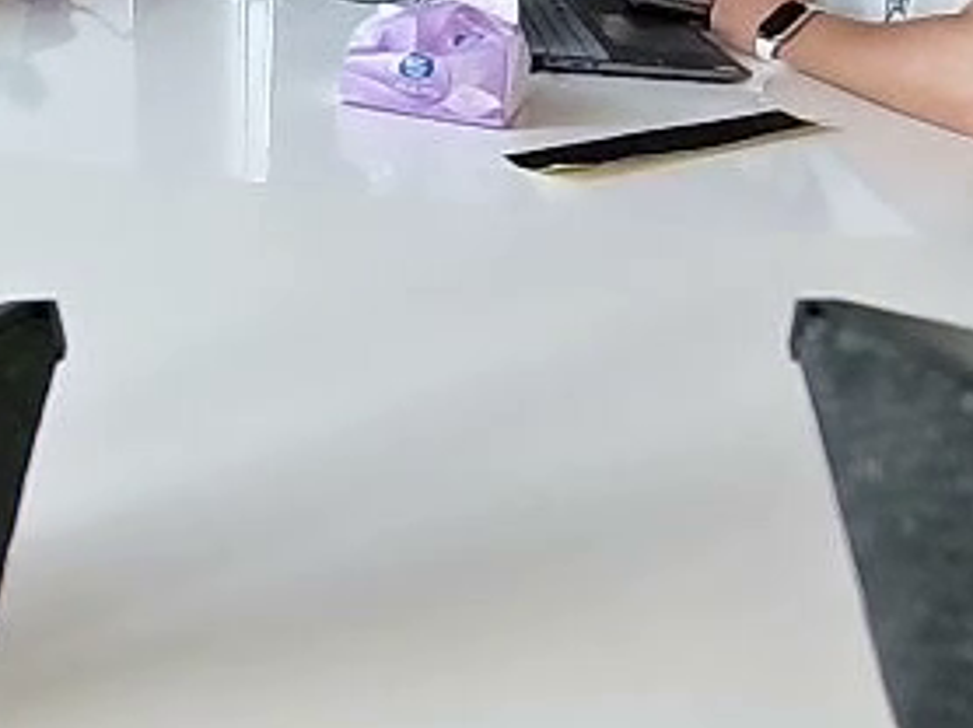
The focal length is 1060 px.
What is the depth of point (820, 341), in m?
0.10
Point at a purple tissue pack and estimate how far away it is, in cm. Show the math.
Position in the image: (446, 61)
Opposite edges: (348, 59), (526, 59)
Apparent span = 526 - 348 = 178 px
Physical span ~ 12.0 cm
Depth = focal length * physical span / apparent span = 1060 * 12.0 / 178 = 71.5 cm
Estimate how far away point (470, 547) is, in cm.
32.3
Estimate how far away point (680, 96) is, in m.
0.82
